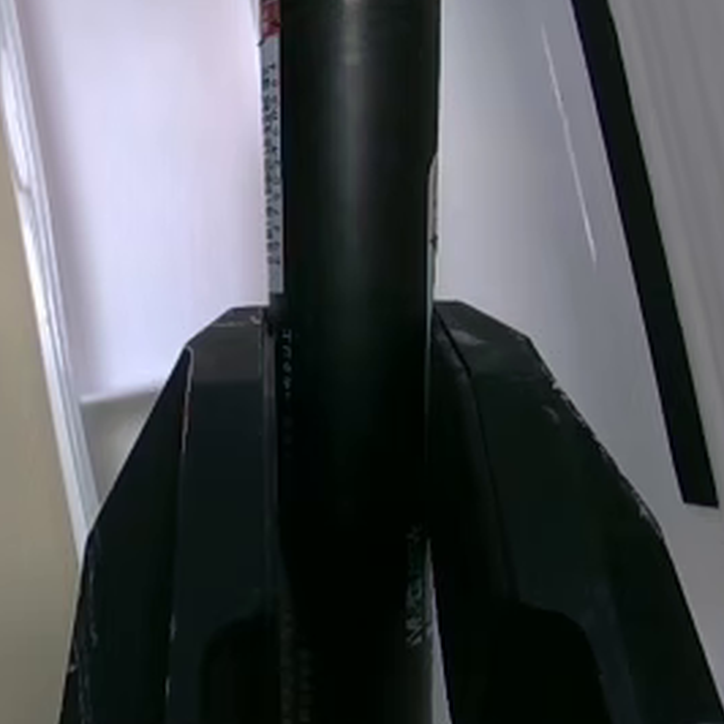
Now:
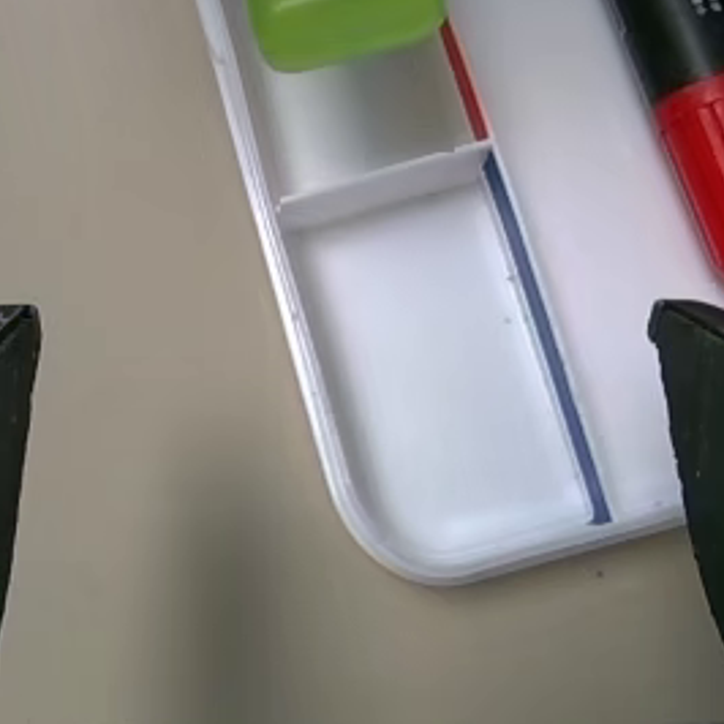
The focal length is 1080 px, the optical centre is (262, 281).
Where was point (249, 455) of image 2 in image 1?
out of view
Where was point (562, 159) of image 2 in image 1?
hidden
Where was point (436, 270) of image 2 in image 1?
hidden
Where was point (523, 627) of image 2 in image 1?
out of view
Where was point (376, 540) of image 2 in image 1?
out of view
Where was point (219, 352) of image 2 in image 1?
out of view
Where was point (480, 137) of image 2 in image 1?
hidden
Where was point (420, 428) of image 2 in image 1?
hidden
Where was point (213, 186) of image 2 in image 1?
out of view
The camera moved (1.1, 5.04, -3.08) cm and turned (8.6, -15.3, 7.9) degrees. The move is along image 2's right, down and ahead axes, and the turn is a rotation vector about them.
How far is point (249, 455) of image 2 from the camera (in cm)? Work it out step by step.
Same point in image 1: out of view, so can't triangulate
Estimated depth ≈ 17.3 cm
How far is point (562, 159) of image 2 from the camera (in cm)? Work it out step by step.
Same point in image 1: hidden, so can't triangulate
Estimated depth ≈ 17.6 cm
